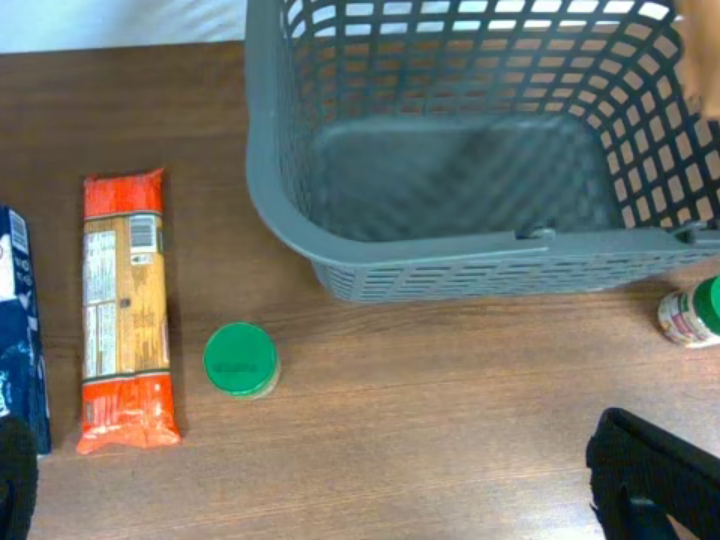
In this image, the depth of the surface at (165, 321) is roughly 50.9 centimeters.
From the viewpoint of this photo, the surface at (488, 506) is 49.7 centimeters away.
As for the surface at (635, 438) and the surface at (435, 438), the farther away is the surface at (435, 438).
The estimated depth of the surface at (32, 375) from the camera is 46.9 centimeters.
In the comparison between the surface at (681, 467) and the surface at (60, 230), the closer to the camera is the surface at (681, 467).
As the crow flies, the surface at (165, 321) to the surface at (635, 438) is 49.5 centimeters.
